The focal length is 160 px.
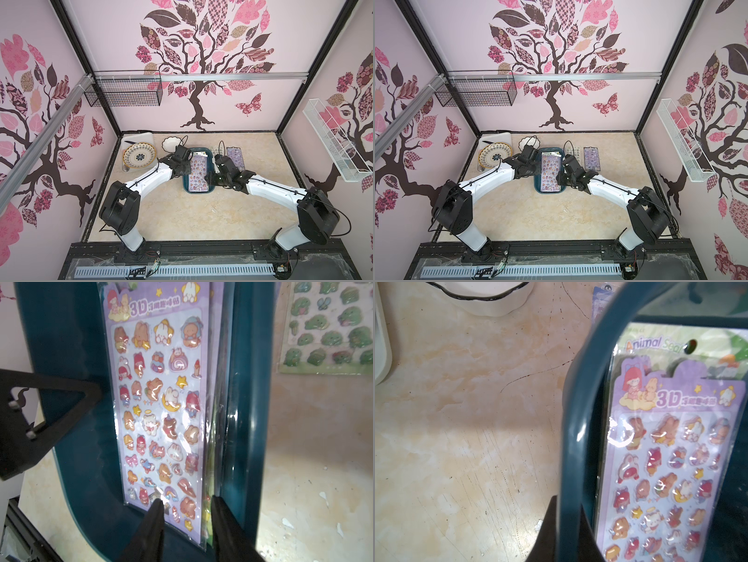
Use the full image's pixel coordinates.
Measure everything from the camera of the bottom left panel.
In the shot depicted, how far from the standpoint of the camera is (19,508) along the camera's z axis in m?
0.485

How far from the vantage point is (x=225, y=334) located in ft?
0.322

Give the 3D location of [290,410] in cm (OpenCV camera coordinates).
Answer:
(11.4, -1.1, 16.9)

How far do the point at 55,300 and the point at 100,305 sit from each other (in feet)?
0.109

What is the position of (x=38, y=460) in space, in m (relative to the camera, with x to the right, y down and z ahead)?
(-0.107, 0.026, 0.116)

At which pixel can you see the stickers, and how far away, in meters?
(158, 403), 0.134 meters

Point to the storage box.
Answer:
(243, 403)

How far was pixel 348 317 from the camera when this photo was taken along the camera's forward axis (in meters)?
0.151

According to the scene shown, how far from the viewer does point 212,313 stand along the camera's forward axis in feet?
0.325

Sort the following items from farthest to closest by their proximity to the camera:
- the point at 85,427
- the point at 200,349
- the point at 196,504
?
1. the point at 85,427
2. the point at 196,504
3. the point at 200,349

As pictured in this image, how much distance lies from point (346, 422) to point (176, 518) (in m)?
0.181

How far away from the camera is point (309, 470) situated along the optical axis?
0.511 feet

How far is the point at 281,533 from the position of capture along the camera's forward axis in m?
0.163

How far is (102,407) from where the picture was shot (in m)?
0.162

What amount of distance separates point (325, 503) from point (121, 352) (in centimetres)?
23.3

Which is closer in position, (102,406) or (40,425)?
(40,425)

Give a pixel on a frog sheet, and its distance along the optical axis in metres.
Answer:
(346, 331), 0.151 metres

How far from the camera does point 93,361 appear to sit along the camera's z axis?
0.152 metres

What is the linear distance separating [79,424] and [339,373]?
0.843ft
